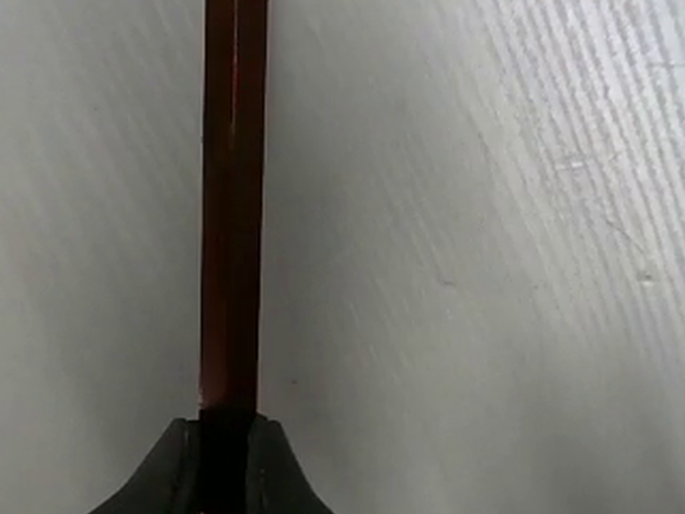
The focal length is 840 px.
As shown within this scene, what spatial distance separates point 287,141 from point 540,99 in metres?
0.06

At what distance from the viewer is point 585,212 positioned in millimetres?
190

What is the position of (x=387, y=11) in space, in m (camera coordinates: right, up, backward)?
(0.009, 0.052, -0.185)

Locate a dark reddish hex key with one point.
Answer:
[233,120]

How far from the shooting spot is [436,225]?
0.634ft

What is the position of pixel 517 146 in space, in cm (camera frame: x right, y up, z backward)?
(3.7, 2.3, -18.8)

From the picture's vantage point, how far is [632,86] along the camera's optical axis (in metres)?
0.18

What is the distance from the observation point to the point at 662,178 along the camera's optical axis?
0.19m

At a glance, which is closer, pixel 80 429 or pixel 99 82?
pixel 99 82

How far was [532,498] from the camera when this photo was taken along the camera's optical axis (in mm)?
205

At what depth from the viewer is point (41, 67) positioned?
0.20 metres

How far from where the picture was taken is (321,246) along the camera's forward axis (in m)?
0.20

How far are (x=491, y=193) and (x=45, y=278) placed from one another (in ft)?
0.36

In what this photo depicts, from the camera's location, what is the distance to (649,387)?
0.20 metres

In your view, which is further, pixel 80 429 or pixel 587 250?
pixel 80 429
